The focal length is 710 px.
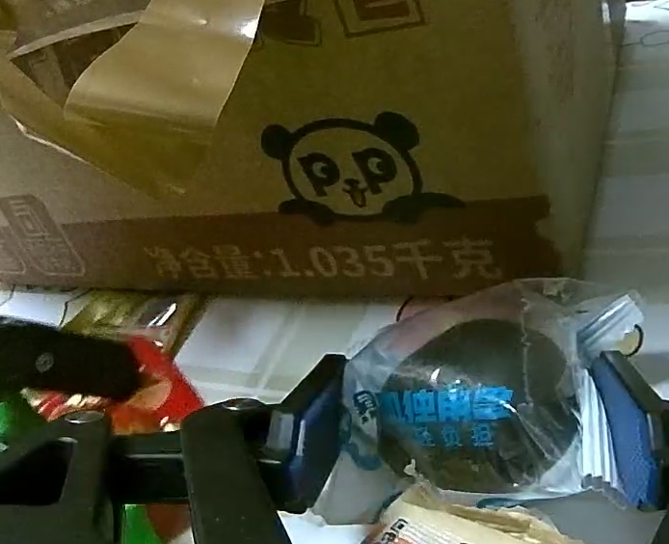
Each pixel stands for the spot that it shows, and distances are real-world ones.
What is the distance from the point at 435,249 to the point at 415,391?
85 mm

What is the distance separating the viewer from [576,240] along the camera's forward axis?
197 mm

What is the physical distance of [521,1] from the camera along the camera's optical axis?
151mm

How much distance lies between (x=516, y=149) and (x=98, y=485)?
12.8 cm

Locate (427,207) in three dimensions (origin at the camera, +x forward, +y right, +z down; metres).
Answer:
(0.193, 0.025, -0.017)

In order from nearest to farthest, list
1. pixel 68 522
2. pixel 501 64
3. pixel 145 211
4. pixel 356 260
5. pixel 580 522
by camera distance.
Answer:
pixel 68 522
pixel 580 522
pixel 501 64
pixel 356 260
pixel 145 211

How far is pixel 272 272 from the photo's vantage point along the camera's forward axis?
239 mm

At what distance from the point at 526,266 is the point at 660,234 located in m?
0.046

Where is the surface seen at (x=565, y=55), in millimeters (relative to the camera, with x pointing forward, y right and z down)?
(189, 64, -61)

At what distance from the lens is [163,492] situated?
0.098m

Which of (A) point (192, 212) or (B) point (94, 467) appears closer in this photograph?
(B) point (94, 467)

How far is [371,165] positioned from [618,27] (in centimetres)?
16.9

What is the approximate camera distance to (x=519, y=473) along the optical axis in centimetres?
11.7

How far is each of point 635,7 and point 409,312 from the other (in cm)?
23.2

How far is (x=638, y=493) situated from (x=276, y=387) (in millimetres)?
134

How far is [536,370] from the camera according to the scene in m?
0.122

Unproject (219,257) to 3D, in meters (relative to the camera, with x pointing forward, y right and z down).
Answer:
(0.244, -0.039, -0.005)

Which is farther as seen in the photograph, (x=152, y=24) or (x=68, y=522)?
(x=152, y=24)

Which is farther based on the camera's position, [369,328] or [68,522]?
[369,328]

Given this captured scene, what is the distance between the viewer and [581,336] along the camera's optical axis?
0.426ft

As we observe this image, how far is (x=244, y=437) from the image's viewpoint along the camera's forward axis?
0.102 meters

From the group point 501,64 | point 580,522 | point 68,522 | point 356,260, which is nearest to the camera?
point 68,522

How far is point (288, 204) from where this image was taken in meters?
0.212
